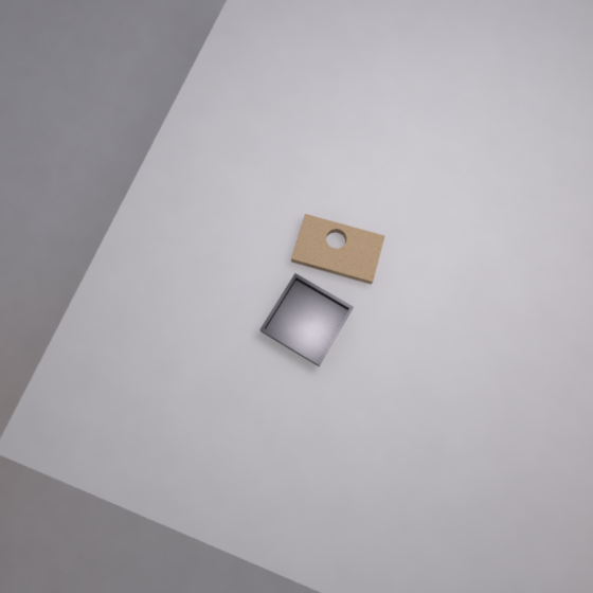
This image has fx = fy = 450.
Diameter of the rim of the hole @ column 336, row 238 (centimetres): 3.2
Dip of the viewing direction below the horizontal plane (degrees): 77
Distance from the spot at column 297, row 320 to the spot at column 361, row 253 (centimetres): 14.3
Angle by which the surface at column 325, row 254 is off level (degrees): 0
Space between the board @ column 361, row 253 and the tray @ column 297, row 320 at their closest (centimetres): 2.1
